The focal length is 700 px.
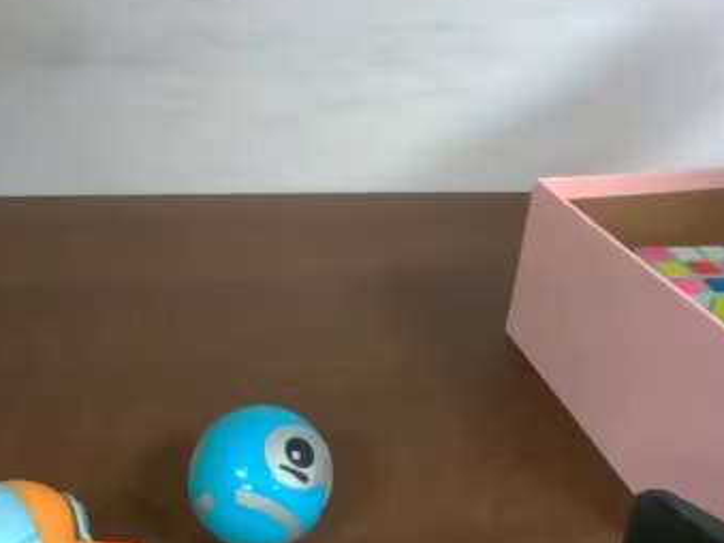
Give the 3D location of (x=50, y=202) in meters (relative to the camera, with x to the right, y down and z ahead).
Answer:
(-0.270, -0.060, 0.579)

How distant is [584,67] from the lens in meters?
0.602

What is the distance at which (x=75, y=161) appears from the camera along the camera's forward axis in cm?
57.9

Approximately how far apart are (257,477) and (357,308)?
8.40 inches

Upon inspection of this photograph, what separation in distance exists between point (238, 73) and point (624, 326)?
37.4 cm

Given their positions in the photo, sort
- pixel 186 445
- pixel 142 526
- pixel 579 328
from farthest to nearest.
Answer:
pixel 579 328 > pixel 186 445 > pixel 142 526

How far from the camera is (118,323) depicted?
42.6 cm

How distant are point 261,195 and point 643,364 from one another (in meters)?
0.384

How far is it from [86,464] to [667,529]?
0.965 feet

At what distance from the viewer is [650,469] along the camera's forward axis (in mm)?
316

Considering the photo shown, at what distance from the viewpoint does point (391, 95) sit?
0.591 metres

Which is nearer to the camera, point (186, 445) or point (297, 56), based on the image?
point (186, 445)

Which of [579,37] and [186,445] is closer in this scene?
[186,445]

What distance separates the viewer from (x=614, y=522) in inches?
12.39

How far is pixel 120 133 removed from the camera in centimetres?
57.4

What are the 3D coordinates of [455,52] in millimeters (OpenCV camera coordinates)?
(76, -179, 580)

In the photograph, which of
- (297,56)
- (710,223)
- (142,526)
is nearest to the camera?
(142,526)

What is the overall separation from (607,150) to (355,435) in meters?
0.412

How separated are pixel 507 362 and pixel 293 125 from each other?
28.8 centimetres

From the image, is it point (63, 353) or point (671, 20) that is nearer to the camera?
point (63, 353)

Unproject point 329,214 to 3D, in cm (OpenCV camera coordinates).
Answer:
(-2.8, -4.7, 58.6)

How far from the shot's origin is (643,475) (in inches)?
12.65

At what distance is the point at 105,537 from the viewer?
285mm
